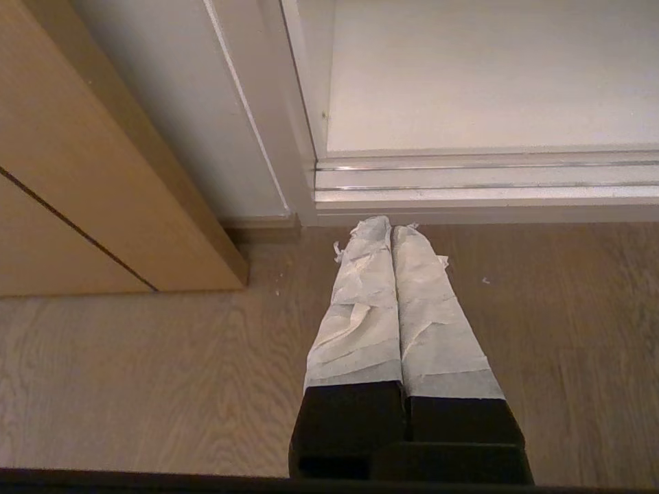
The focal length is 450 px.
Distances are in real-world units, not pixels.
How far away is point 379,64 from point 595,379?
69.6cm

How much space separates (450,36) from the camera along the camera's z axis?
3.034ft

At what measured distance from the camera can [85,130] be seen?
1.332ft

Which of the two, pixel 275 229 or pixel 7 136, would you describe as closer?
pixel 7 136

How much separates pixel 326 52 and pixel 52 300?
0.689 m

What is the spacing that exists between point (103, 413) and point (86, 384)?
0.204ft

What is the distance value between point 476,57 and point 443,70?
0.240ft

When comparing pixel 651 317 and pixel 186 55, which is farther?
pixel 651 317

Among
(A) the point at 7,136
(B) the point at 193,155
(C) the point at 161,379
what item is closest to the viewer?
(A) the point at 7,136

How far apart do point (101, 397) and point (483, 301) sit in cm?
65.5

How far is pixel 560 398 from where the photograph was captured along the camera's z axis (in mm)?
663

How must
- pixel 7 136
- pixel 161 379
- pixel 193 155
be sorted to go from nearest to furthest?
pixel 7 136 → pixel 193 155 → pixel 161 379

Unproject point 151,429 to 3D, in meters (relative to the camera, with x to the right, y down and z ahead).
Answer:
(-0.282, 0.290, 0.709)

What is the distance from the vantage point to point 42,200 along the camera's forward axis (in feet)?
1.706

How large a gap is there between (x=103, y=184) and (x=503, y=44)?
801mm

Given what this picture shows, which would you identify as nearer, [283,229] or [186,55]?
[186,55]

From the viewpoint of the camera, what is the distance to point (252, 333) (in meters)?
0.761

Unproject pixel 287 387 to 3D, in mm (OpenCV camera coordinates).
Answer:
(-66, 226, 715)

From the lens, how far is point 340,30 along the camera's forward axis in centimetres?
97.3

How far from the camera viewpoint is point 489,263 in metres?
0.771

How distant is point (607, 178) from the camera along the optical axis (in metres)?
0.742

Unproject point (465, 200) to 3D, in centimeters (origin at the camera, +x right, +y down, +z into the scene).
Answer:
(23.5, -7.9, 76.2)

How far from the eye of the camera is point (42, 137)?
415 mm
